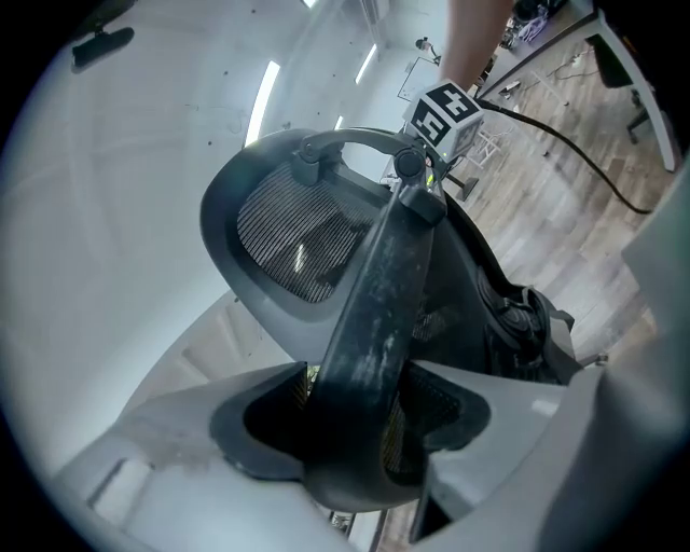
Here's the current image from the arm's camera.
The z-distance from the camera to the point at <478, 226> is 1.49m.
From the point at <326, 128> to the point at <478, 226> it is 3.96m.
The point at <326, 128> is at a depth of 3.09m.
